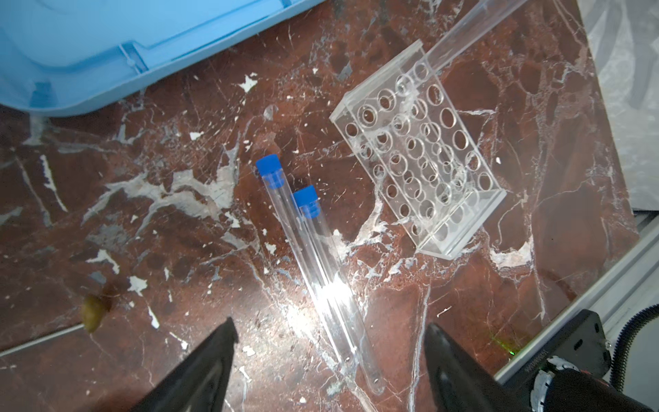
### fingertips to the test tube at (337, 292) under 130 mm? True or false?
true

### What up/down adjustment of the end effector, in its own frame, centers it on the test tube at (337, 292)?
51 mm down

